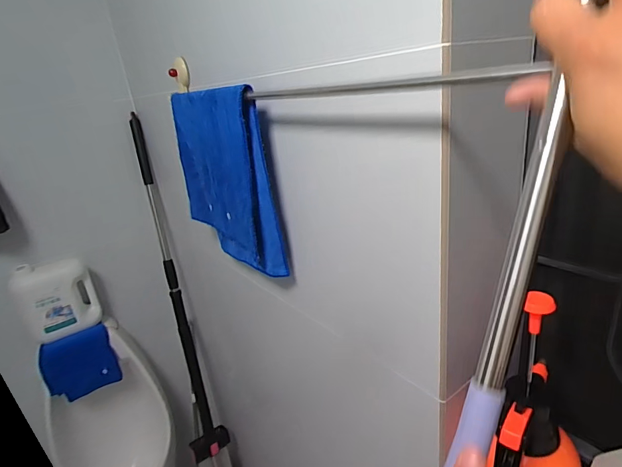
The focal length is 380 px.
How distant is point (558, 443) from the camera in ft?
1.428

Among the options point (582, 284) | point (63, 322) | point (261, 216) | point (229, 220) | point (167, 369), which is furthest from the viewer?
point (167, 369)

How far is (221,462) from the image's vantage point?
118.6cm

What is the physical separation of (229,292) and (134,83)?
0.650 meters

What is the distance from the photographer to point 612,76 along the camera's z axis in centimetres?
17.0

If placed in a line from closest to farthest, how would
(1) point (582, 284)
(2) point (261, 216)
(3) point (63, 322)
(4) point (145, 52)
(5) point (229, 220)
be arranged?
1. (1) point (582, 284)
2. (2) point (261, 216)
3. (5) point (229, 220)
4. (3) point (63, 322)
5. (4) point (145, 52)

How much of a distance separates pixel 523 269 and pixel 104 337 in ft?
3.247

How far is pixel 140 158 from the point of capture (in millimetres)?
986

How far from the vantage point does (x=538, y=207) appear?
0.208m

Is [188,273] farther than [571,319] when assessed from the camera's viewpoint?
Yes

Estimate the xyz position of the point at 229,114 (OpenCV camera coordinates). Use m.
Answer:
(-0.113, -0.165, 0.533)

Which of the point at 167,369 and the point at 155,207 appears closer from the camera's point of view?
the point at 155,207

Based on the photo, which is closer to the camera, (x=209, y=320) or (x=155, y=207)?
(x=155, y=207)

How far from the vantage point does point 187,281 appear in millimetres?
1093

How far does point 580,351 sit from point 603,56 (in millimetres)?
445

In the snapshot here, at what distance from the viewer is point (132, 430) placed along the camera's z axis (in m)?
1.074

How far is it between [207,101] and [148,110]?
0.519m

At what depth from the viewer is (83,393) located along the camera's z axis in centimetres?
92.8

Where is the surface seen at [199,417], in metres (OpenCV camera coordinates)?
(-0.361, 0.599, 1.253)

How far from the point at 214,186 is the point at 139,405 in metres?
0.756

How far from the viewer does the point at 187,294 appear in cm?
111.1

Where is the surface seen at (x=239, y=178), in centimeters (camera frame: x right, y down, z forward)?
(-10.7, -8.1, 57.3)

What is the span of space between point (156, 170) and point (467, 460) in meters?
0.971
